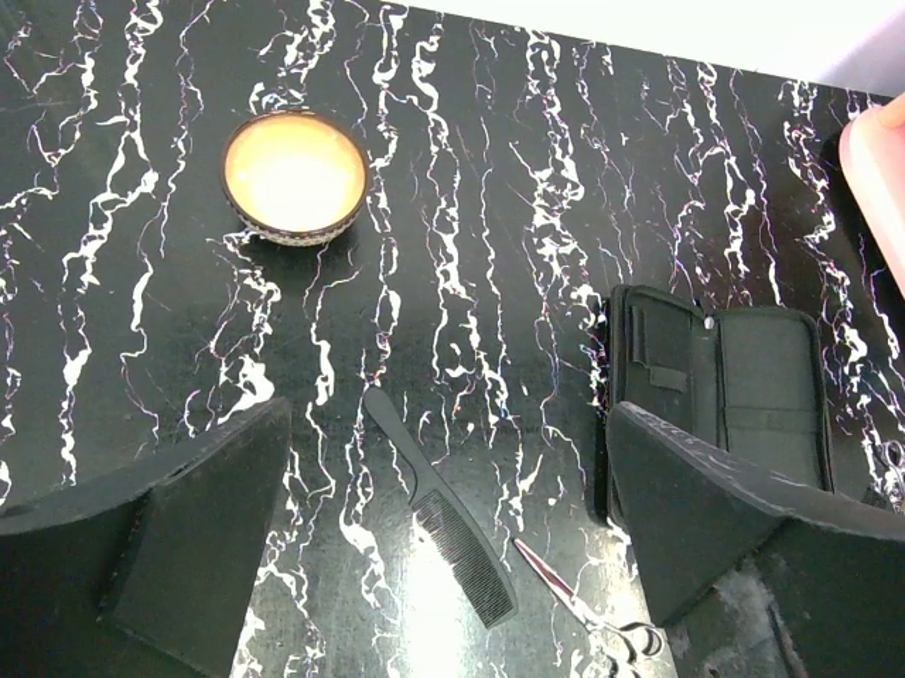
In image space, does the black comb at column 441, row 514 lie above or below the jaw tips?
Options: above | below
below
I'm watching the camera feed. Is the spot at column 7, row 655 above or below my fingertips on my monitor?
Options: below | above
below
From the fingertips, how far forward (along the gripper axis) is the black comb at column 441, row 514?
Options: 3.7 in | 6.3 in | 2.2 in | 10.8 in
3.7 in
